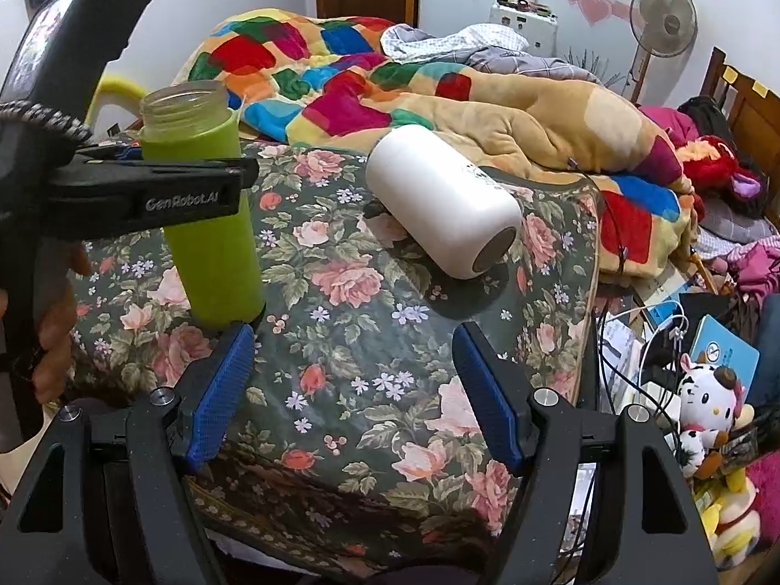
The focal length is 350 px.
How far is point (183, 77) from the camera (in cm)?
82.8
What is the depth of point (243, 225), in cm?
21.6
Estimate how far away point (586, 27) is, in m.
1.33
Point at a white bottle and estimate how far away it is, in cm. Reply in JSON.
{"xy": [444, 201], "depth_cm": 24.8}
